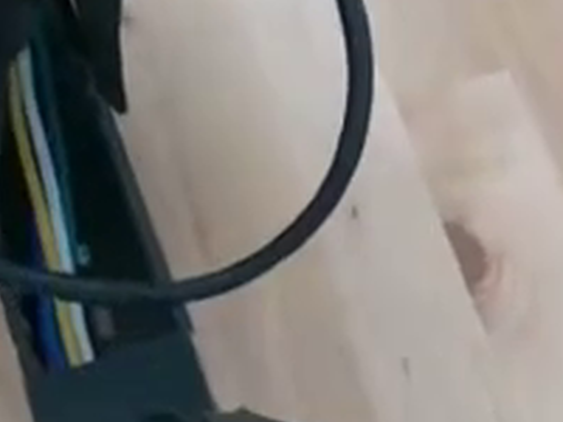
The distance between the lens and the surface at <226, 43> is 39.1 centimetres.
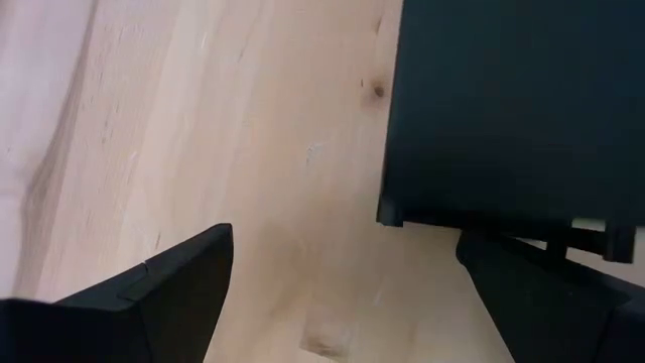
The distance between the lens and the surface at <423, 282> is 11.2 centimetres.
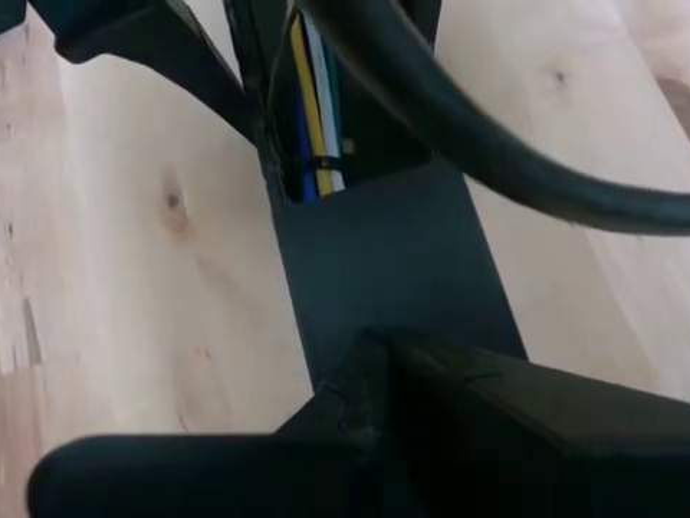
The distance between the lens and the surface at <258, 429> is 14.0 centimetres.
